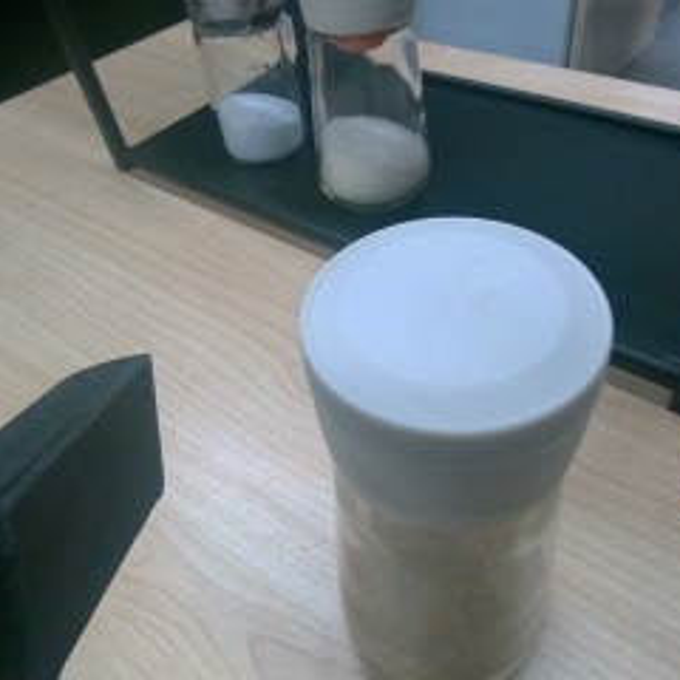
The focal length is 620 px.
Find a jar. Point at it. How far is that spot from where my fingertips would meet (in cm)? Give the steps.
Where the fingertips would meet: at (419, 376), depth: about 11.2 cm
Jar: at (364, 69), depth: about 34.7 cm
Ahead = object depth - fingertip depth = 34.7 - 11.2 = 23.5 cm
Right of the fingertips: about -1.2 cm
Down from the fingertips: about -15.9 cm
Distance = sqrt(ahead^2 + right^2 + down^2) = sqrt(23.5^2 + (-1.2)^2 + (-15.9)^2) = 28.4 cm
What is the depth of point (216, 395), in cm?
31.1
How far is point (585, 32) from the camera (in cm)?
164.2
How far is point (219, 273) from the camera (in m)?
0.382
